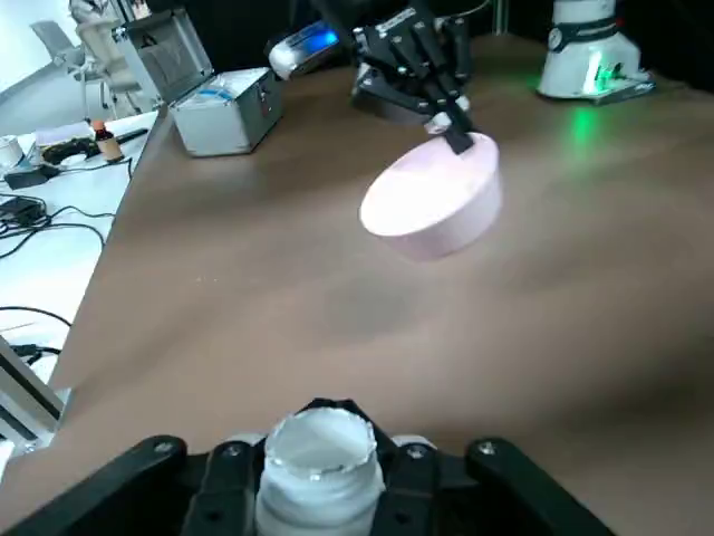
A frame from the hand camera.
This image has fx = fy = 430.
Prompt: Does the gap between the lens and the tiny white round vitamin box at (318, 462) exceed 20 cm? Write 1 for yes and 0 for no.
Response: 0

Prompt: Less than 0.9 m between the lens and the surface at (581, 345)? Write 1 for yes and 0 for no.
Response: 1

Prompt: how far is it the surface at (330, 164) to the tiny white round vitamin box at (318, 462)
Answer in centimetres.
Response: They're about 80.0 cm apart.

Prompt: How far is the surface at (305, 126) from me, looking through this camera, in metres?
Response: Around 1.048 m.

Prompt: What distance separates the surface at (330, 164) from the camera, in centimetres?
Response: Approximately 85.5 cm.

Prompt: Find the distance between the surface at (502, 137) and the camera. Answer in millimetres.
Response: Close to 830 mm.

